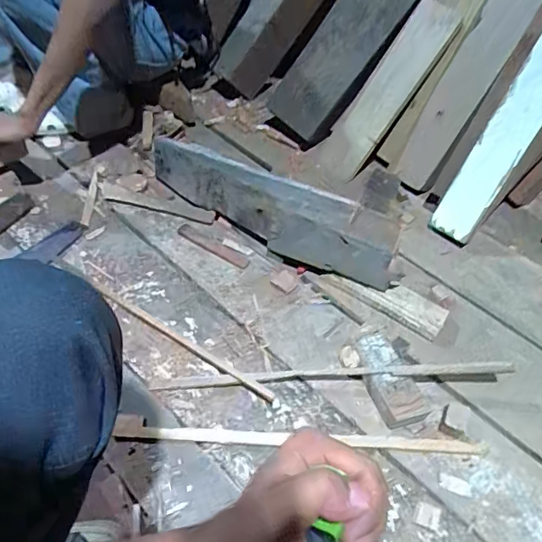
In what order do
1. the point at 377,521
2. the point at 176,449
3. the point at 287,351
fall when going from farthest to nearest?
the point at 287,351 → the point at 176,449 → the point at 377,521

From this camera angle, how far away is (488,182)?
875 millimetres

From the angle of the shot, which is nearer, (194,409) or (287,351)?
(194,409)

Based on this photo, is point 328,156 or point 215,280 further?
point 328,156

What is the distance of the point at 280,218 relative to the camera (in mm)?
808

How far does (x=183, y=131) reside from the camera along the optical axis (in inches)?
42.29

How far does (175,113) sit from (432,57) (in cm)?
58.2

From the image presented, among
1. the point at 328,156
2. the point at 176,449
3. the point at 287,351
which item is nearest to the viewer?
the point at 176,449

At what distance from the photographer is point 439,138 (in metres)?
0.952

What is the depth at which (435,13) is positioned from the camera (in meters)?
0.912

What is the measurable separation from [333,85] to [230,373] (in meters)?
0.666

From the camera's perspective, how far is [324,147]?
1088 mm

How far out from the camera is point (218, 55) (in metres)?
1.144

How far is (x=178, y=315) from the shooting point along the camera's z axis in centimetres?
79.5

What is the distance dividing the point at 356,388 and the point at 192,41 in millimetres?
860

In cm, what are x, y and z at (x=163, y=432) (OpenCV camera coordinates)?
(-15.1, 22.6, 66.3)

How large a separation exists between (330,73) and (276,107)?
15.2 centimetres

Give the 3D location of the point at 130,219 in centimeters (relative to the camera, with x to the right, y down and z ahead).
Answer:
(-27.6, -10.1, 92.4)

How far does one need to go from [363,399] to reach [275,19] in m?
0.888

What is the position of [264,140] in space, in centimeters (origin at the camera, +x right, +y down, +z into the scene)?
(-1.6, -30.7, 111.5)

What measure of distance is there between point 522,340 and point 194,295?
1.866 ft

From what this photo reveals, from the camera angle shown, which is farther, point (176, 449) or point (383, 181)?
point (383, 181)

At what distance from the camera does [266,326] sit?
79.1 centimetres
